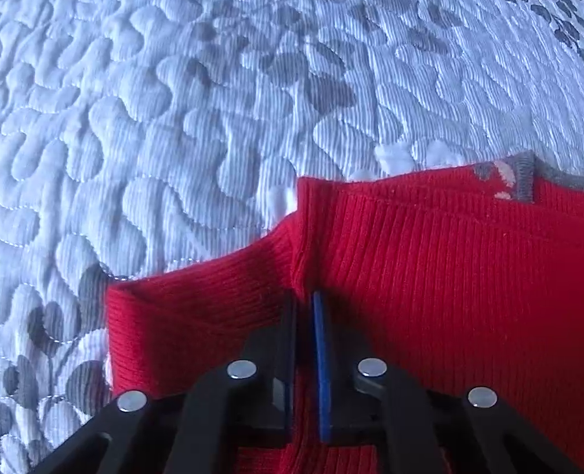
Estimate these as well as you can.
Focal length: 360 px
Q: Tell me if the point at (427, 60) is farther away than the point at (224, 397).
A: Yes
Q: Guess how far the point at (479, 232) is from the lens. I need it in m. Tell me briefly.
A: 0.124 meters, roughly.
Q: More than 0.2 meters between the camera and the point at (273, 181)?
A: No
Q: Please tell me the depth of the point at (113, 264) as seen from the camera. I need it in m. Tell me briefly.
A: About 0.121 meters from the camera.
Q: Depth estimate for the point at (368, 270), please. I need it in m. Tell me briefly.
A: Close to 0.120 meters.
Q: i need the depth for the point at (33, 141)
I need it in m. Tell me briefly.
A: It's 0.129 meters away.
